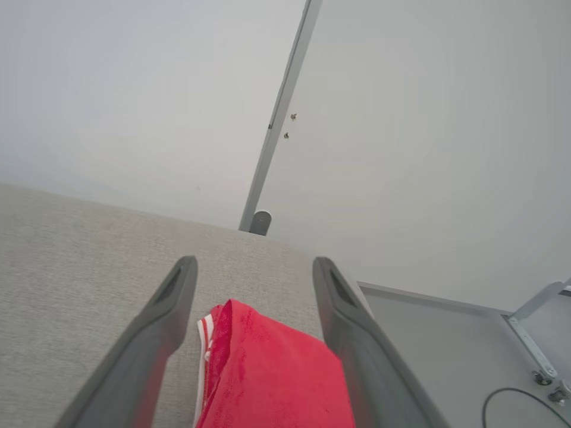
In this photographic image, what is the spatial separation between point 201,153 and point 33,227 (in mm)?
297

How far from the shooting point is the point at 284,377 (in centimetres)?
24.2

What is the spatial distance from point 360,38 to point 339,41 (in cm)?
4.2

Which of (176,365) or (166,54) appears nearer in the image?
(176,365)

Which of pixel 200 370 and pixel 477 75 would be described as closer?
pixel 200 370

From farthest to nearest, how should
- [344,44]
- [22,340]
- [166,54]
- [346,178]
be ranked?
[346,178]
[344,44]
[166,54]
[22,340]

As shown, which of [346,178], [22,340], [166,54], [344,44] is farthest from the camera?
[346,178]

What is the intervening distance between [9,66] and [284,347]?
0.541 m

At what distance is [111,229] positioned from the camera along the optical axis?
31.6 centimetres

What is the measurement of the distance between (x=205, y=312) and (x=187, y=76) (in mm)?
361

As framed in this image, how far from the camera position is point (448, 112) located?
2.112 ft

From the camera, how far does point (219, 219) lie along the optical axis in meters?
0.614

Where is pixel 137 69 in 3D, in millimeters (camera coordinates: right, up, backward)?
(-226, 221, -423)

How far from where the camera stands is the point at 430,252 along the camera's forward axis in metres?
0.861

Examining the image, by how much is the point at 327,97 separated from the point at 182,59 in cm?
29.1

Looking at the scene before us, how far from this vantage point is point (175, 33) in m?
0.406

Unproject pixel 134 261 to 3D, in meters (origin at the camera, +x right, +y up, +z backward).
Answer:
(-0.157, -0.050, -0.291)

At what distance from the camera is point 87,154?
47.8cm

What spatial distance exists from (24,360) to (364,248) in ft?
2.423

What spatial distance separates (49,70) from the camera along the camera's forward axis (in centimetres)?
39.6

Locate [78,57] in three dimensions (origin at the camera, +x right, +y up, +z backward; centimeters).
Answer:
(-30.4, 23.2, -39.6)

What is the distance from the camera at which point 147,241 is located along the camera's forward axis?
1.055ft

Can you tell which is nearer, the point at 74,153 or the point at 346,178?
the point at 74,153
